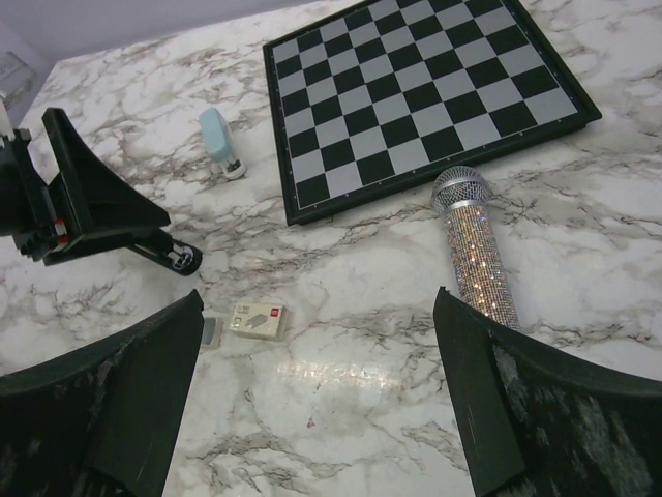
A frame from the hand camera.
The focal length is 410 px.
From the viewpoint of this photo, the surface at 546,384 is 7.2cm away.
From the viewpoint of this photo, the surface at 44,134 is 71.9cm away.
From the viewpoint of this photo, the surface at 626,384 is 6.6cm away.
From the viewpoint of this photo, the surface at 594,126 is 38.7cm away.
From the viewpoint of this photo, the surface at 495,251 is 33.6cm away.
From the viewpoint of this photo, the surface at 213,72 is 63.2cm away.
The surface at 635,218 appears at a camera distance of 34.0cm.
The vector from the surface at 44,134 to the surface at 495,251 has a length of 78.4cm.
